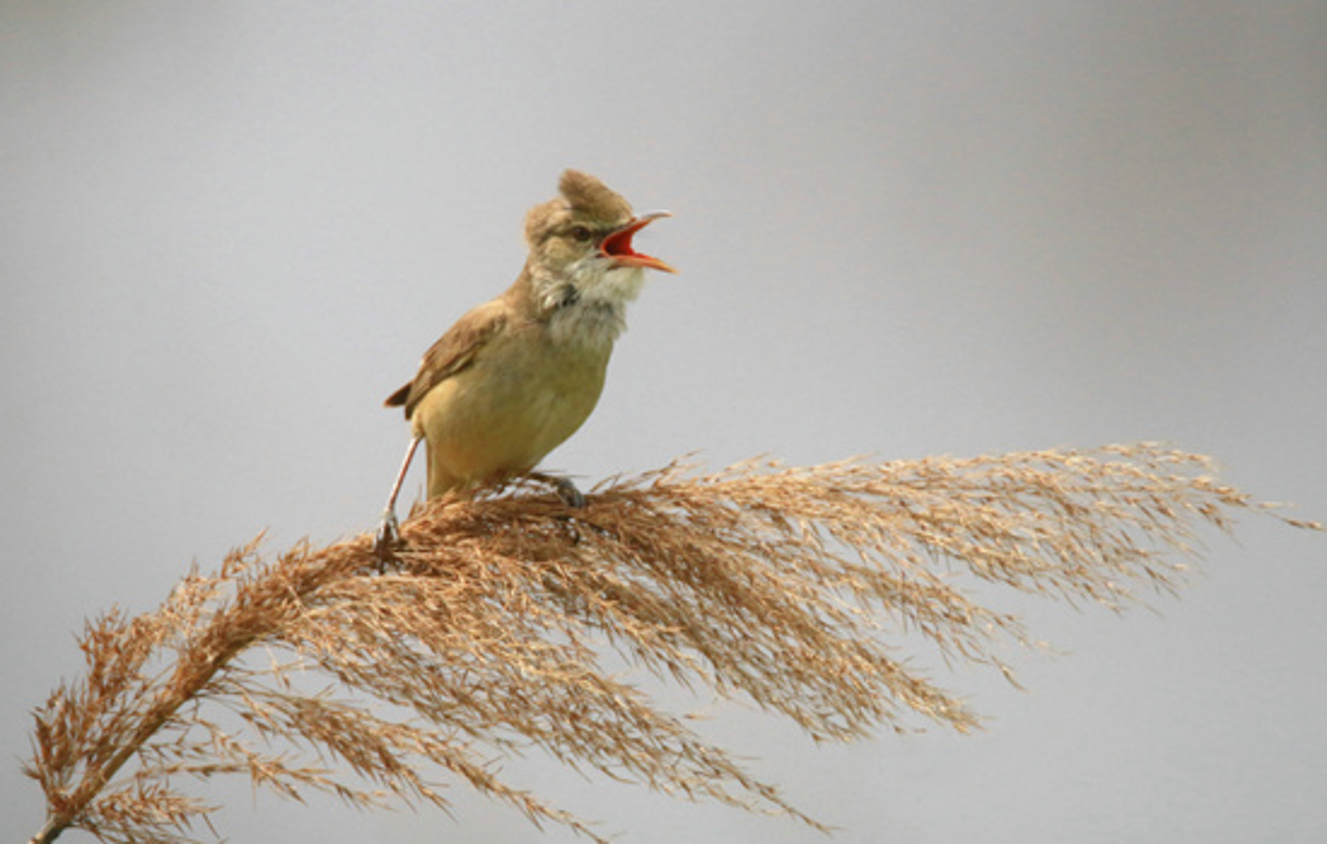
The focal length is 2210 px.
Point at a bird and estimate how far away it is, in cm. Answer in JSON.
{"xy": [527, 348], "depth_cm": 61.9}
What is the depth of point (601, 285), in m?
0.616
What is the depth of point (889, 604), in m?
0.519
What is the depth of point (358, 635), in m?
0.497
